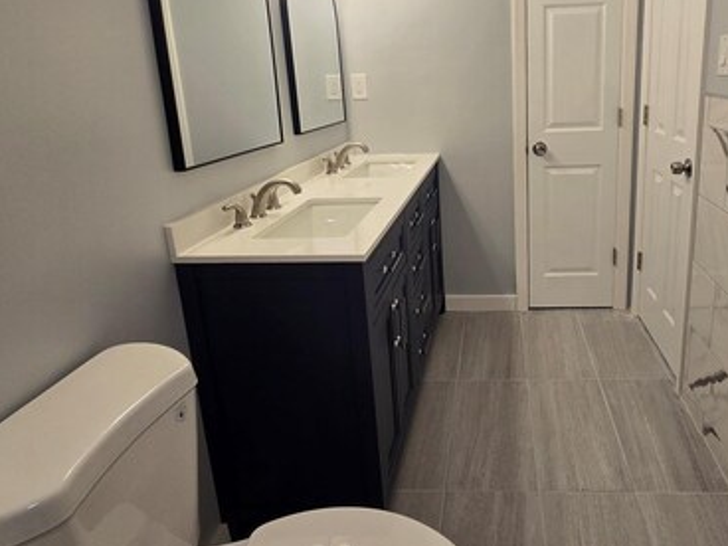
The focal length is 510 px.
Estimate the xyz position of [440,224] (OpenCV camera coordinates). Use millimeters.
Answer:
(443, -279, 2803)

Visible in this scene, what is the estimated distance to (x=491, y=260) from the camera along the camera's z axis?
2816mm

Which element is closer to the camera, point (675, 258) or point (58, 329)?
point (58, 329)

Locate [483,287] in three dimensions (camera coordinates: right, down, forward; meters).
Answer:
(0.71, 0.07, 2.89)

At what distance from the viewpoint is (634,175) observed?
7.83ft

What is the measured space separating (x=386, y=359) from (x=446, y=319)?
1325mm

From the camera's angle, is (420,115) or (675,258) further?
(420,115)

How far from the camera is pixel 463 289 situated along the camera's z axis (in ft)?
9.59

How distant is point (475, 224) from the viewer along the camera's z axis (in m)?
2.77

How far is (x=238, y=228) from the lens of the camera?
1.68 m

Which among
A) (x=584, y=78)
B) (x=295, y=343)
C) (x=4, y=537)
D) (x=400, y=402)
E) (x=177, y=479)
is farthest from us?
(x=584, y=78)

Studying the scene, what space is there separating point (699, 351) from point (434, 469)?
41.6 inches

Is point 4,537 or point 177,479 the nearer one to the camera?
point 4,537

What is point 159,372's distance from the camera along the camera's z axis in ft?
3.49

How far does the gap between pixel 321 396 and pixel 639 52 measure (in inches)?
83.2

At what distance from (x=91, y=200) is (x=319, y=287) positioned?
1.74 feet

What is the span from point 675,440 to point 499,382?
74 centimetres

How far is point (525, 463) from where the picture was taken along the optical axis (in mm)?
1821

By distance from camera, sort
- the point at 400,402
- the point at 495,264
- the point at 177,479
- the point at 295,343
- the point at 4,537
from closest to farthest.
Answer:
1. the point at 4,537
2. the point at 177,479
3. the point at 295,343
4. the point at 400,402
5. the point at 495,264

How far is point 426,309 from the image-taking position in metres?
2.38

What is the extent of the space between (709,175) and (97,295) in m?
1.78

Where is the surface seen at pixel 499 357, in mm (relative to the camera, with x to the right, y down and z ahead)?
(676, 397, 2464)

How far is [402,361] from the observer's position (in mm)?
1857
